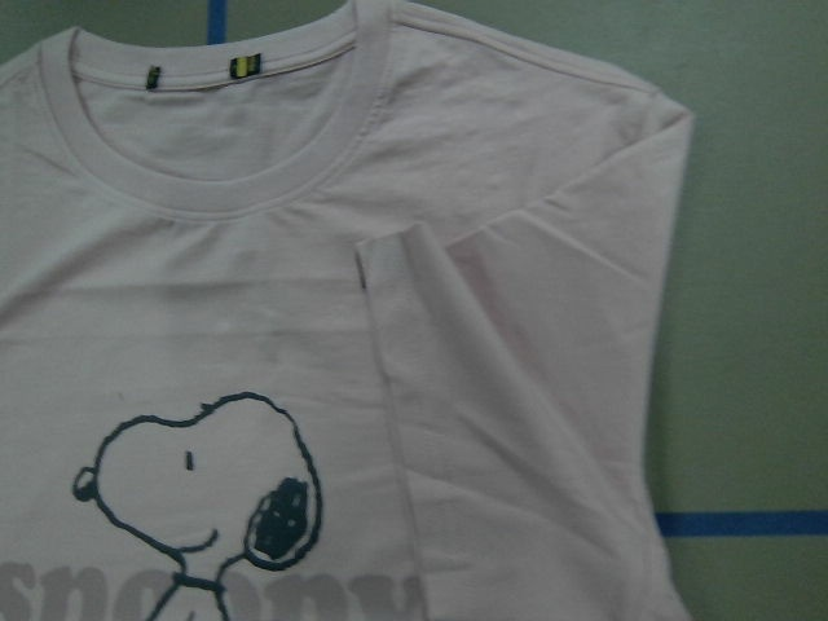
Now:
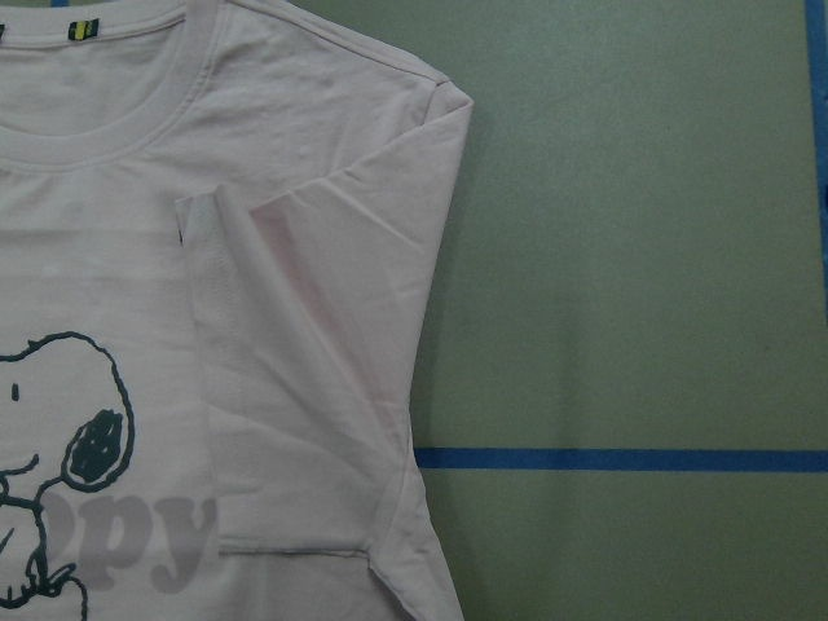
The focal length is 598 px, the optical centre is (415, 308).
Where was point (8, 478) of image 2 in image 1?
[185, 555]
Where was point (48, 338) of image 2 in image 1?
[223, 400]
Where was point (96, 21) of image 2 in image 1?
[258, 56]
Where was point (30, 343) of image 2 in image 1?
[203, 406]
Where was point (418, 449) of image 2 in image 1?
[657, 516]
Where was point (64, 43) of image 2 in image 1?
[224, 81]
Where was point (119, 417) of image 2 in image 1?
[305, 485]
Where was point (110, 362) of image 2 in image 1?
[292, 425]
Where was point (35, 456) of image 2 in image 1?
[214, 531]
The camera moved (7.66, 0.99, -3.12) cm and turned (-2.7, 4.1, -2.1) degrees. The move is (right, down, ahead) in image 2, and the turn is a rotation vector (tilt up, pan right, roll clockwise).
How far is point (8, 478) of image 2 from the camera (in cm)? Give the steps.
Match in image 1: (185, 555)
Lens distortion: small
With the camera's turn undone = (185, 555) rotated by (2.7, -4.1, 2.1) degrees = (130, 520)
Disparity in x = 130 - 8 = 122 px
Pixels from centre = 130 - 415 = -285 px
Depth = (focal length × move right - pixels from centre × move ahead) / disparity = (598 × 7.66 - (-285) × (-3.12)) / 122 = (4580.68 - 889.2) / 122 = 3691.48 / 122 = 30.3 cm
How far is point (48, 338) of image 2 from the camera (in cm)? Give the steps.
Match in image 1: (223, 400)
Lens distortion: small
With the camera's turn undone = (223, 400) rotated by (2.7, -4.1, 2.1) degrees = (173, 365)
Disparity in x = 173 - 48 = 125 px
Pixels from centre = 173 - 415 = -242 px
Depth = (focal length × move right - pixels from centre × move ahead) / disparity = (598 × 7.66 - (-242) × (-3.12)) / 125 = (4580.68 - 755.04) / 125 = 3825.64 / 125 = 30.6 cm
